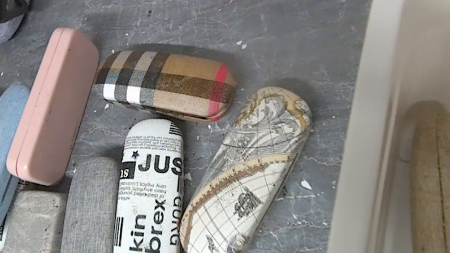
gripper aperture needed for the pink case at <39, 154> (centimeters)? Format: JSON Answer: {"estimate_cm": 6.4}
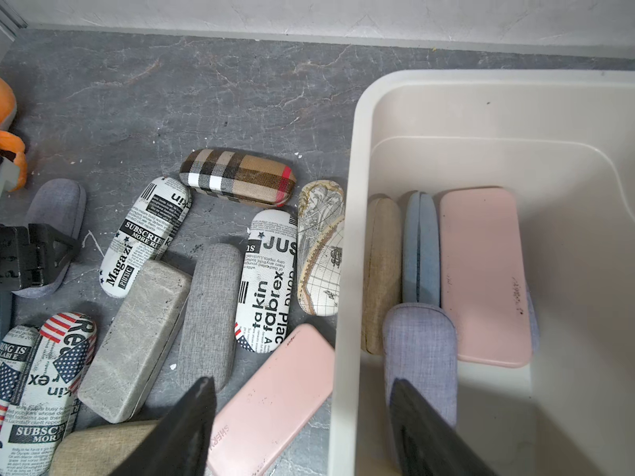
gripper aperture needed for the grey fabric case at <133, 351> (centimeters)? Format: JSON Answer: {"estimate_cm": 7.0}
